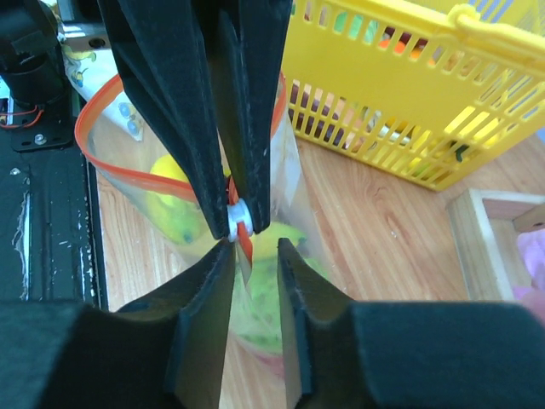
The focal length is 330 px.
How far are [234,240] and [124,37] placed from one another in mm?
82

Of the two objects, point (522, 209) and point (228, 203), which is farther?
point (522, 209)

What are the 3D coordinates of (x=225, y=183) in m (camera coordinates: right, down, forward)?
(-0.016, -0.007, 0.119)

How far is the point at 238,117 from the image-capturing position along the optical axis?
0.341 ft

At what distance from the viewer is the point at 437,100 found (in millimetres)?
344

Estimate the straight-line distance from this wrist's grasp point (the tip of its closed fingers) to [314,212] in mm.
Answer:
294

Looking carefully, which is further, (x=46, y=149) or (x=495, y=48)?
(x=46, y=149)

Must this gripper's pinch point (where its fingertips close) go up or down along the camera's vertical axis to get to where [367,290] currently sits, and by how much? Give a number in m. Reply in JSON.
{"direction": "down", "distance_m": 0.085}

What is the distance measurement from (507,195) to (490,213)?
0.035m

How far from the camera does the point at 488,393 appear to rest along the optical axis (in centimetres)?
2.8

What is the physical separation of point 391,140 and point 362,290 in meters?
0.193

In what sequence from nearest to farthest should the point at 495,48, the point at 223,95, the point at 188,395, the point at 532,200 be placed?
1. the point at 188,395
2. the point at 223,95
3. the point at 495,48
4. the point at 532,200

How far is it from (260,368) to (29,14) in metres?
0.450

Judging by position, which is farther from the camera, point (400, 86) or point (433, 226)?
point (433, 226)

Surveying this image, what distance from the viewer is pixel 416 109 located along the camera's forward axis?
36.1 centimetres

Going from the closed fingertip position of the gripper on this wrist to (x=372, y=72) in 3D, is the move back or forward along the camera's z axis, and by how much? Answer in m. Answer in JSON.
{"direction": "forward", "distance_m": 0.195}

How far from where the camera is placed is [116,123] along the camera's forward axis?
44.7 cm

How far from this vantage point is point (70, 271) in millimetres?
359

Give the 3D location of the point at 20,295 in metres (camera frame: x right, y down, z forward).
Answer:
(-0.258, 0.096, 0.338)

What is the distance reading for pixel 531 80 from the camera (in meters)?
0.285

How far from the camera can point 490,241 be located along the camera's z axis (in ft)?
1.265

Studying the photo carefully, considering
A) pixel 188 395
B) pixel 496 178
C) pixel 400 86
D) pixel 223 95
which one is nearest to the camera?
pixel 188 395

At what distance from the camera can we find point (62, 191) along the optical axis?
0.404 meters

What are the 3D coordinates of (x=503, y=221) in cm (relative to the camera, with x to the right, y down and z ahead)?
(32.8, 2.8, 45.9)

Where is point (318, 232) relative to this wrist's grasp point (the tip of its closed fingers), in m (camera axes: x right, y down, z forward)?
(0.065, 0.017, 0.257)

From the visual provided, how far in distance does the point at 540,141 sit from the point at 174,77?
0.683 metres

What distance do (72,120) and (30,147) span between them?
2.56 inches
